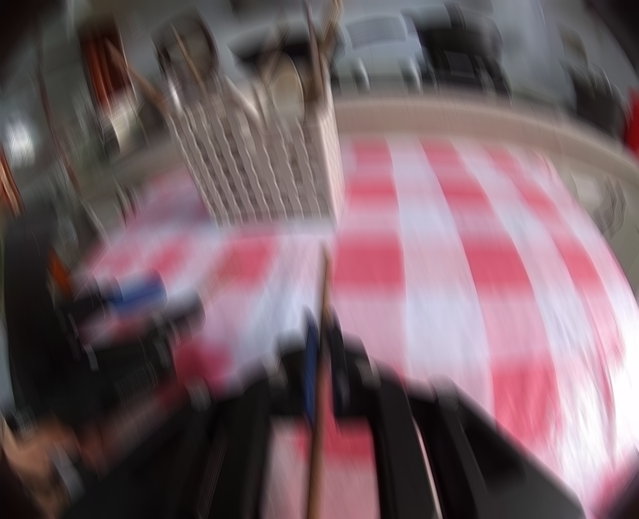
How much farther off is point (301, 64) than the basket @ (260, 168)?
26.0 cm

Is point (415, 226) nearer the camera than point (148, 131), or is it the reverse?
Point (415, 226)

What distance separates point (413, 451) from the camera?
4.4 cm

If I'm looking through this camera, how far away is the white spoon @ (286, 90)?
18.3 cm

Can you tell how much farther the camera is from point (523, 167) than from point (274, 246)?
5.0 cm

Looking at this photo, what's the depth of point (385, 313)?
15.9 cm

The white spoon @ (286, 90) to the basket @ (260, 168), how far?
8.0 cm

